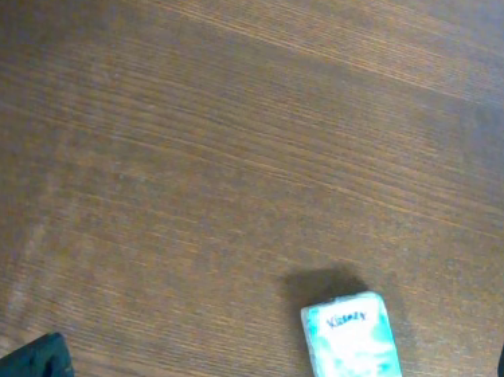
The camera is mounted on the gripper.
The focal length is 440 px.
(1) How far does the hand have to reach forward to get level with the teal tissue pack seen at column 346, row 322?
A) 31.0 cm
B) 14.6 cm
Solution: B
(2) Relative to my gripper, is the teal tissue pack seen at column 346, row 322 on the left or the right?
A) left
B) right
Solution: B
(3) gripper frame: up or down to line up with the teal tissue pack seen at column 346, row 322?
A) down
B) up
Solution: A
